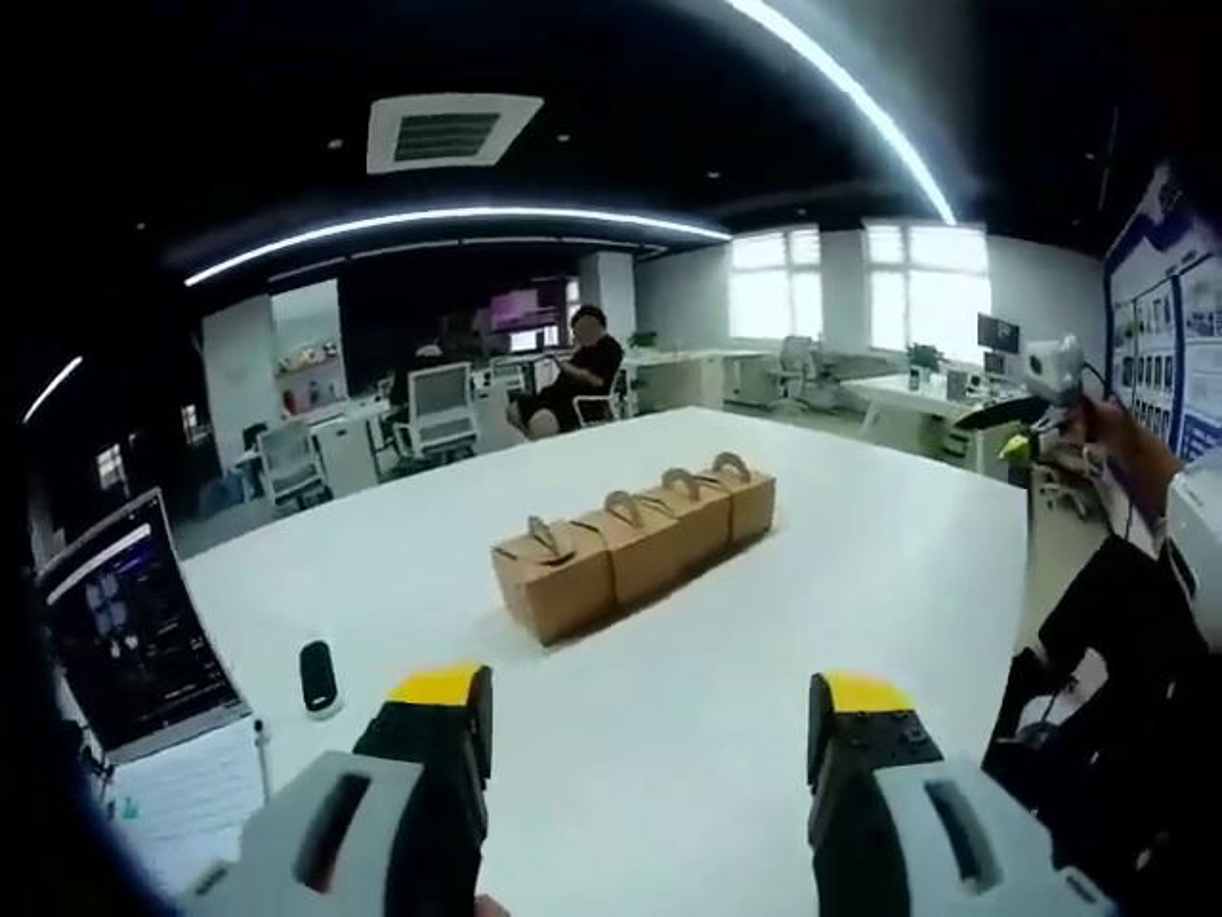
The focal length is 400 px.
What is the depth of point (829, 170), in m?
2.596
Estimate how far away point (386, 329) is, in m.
3.838
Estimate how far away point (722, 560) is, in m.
0.524
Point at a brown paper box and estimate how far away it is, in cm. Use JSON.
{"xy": [642, 535], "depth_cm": 43.4}
